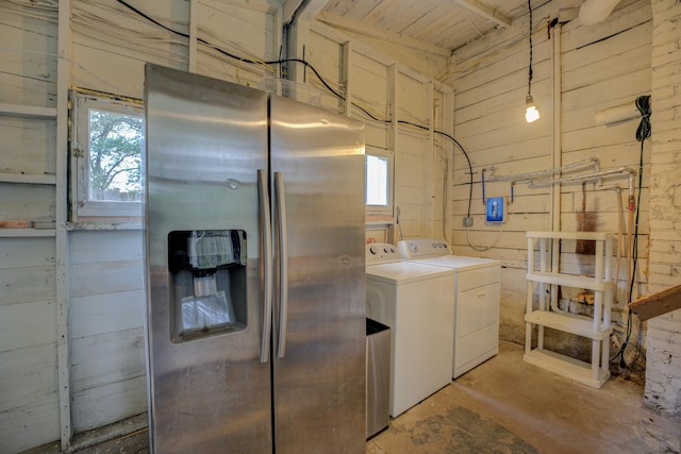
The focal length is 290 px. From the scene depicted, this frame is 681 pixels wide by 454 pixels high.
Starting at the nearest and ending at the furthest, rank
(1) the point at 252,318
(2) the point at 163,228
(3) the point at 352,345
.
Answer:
1. (2) the point at 163,228
2. (1) the point at 252,318
3. (3) the point at 352,345

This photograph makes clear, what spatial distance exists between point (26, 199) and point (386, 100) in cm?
272

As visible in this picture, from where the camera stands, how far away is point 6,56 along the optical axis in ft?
4.67

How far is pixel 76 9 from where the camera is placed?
154 cm

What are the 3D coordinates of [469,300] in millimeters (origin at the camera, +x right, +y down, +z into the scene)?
(1019, 579, 2270)

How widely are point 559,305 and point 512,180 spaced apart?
1.23 metres

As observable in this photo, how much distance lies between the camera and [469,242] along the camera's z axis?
3209mm

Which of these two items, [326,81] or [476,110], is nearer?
[326,81]

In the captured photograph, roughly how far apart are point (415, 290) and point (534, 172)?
179 cm

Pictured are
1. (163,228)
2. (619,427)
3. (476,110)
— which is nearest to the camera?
(163,228)

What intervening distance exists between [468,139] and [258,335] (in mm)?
3058

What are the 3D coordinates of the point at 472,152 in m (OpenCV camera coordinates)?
(1.46, -0.82, 3.17)

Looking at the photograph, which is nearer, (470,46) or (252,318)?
(252,318)

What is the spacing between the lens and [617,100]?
2252mm

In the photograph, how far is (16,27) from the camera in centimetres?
144

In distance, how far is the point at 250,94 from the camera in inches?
44.6

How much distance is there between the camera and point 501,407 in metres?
1.91

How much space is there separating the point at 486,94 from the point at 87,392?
4.03 meters

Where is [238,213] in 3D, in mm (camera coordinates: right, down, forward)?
(-389, -53, 1104)

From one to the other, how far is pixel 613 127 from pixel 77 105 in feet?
11.9

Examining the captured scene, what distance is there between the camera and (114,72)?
5.39ft

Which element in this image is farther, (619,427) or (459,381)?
(459,381)

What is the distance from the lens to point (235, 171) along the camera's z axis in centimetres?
110
